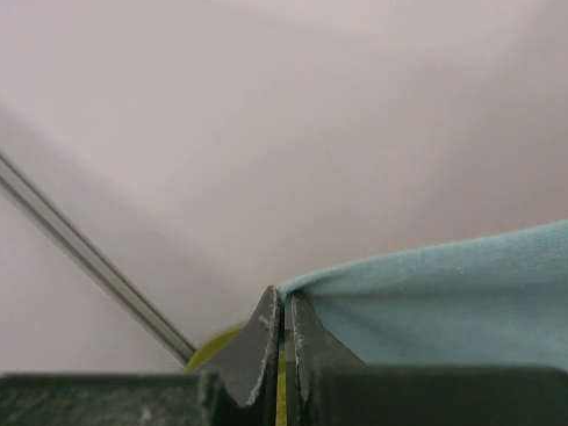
Using depth, how far is the spot at (84, 96) from the spot at (241, 166), in cm? Round it. Answer: 21 centimeters.
What is the true 3D distance from the spot at (11, 74) to the spot at (541, 197), in cm? Round it. Answer: 76 centimeters.
Give the depth of the spot at (94, 294) relative to the camera. (in cm) Round it. Answer: 68 centimeters.
What's the distance between the spot at (94, 294) and the spot at (466, 45), in cm? Round it. Answer: 62 centimeters.
Give the depth of the spot at (466, 45) relative to the camera. (in cm) Round it. Answer: 57 centimeters.
Which lies at the greater depth: the spot at (84, 96) or the spot at (541, 197)? Answer: The spot at (541, 197).
What's the z-distance of the spot at (11, 74) from the camera, in cm? Round it. Answer: 55 centimeters.
